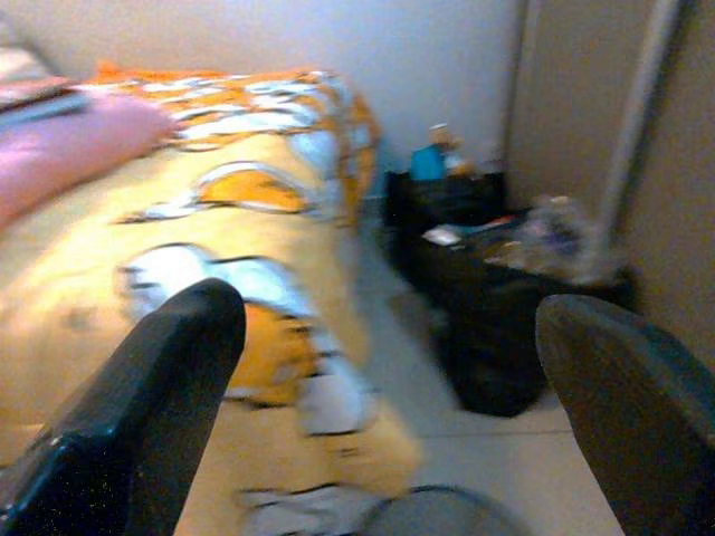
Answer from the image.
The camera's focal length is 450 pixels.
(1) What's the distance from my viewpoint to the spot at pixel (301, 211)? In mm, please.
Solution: I'd say 622 mm.
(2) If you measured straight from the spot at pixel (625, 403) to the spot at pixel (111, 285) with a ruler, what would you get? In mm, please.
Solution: I'd say 461 mm.
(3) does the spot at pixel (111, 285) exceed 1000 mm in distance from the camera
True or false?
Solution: False.
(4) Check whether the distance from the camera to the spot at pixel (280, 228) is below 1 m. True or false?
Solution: True.
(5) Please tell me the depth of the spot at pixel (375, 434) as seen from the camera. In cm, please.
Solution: About 53.8 cm.
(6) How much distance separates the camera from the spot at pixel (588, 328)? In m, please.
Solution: Around 0.081 m.
